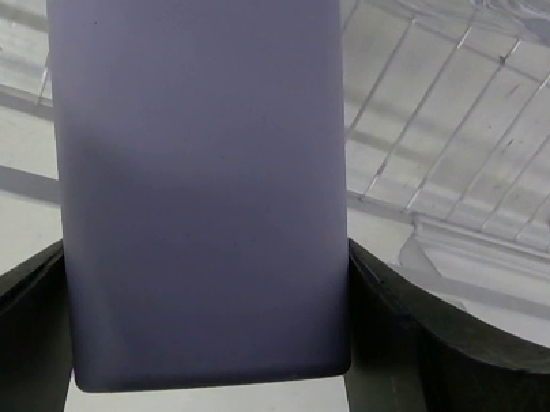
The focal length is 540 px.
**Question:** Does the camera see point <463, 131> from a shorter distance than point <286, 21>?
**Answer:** nope

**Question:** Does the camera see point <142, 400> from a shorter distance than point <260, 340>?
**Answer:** nope

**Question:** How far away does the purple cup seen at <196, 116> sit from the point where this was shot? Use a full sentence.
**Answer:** The distance between the lens and the purple cup seen at <196, 116> is 10.1 centimeters.

